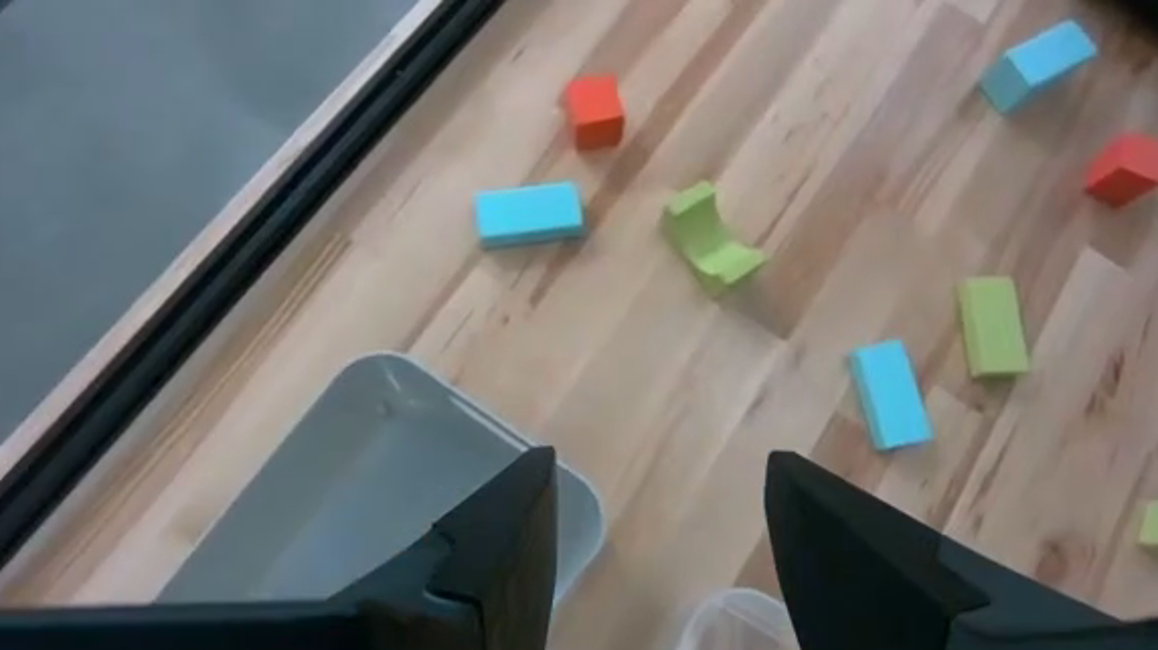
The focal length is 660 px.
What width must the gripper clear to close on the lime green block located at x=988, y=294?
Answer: 3.4 cm
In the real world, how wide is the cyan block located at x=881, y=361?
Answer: 3.4 cm
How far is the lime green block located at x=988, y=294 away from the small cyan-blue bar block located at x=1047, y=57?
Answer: 17.0 cm
